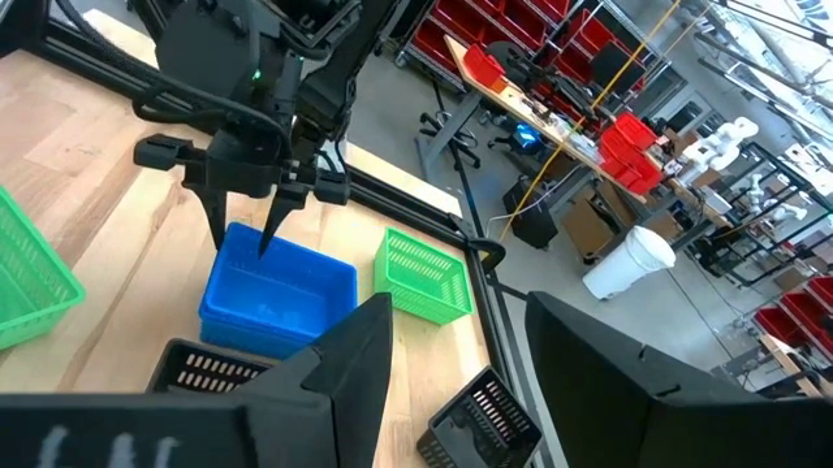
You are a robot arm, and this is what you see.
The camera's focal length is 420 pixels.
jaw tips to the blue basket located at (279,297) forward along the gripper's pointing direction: 0.334 metres
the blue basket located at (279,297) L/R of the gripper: left
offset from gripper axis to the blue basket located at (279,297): left: 0.166 metres, down: 0.181 metres
